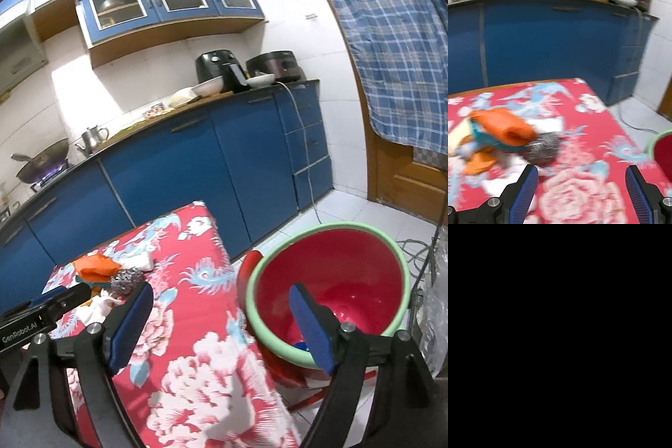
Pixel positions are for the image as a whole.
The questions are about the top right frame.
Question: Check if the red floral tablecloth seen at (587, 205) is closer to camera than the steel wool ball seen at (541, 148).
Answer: Yes.

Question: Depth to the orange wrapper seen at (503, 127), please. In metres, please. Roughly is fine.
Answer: Approximately 0.19 m.

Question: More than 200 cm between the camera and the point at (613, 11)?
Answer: No.

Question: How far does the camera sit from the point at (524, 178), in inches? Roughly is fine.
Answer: Approximately 4 in.

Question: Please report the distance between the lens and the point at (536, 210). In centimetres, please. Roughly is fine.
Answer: Approximately 20 cm.

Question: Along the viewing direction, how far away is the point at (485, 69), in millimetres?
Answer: Approximately 614 mm.

